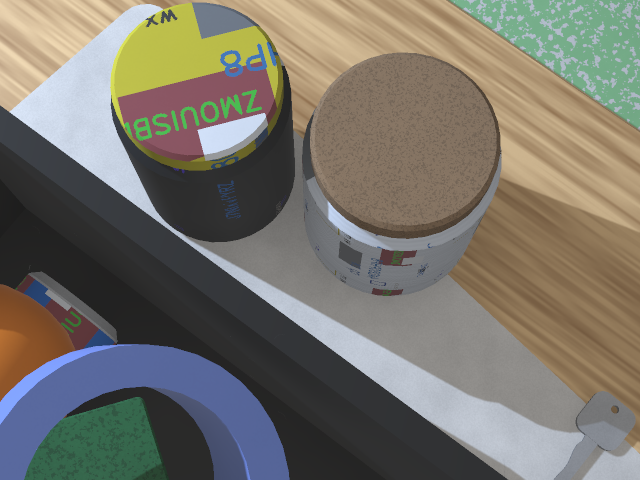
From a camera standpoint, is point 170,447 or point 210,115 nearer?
point 210,115

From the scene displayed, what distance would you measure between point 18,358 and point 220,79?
139 mm

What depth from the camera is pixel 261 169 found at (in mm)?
464

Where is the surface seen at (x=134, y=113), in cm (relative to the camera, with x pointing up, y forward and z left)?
(5.2, 43.8, 7.6)

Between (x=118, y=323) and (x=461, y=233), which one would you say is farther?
(x=118, y=323)

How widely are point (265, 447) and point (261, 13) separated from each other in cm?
29.5

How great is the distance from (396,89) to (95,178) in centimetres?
13.9

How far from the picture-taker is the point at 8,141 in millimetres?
381

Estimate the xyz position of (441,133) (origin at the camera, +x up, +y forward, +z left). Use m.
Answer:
(0.044, 0.443, -0.051)

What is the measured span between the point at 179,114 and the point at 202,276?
0.10m

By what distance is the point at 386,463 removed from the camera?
0.45m

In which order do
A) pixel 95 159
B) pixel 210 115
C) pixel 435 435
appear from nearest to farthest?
pixel 435 435 < pixel 210 115 < pixel 95 159

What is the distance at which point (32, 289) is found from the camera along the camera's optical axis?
48.7 cm

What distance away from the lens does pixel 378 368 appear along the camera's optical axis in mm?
531

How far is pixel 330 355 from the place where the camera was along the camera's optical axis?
0.36 m

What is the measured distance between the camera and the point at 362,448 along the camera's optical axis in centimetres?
46.1

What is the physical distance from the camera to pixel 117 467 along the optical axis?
0.40 meters
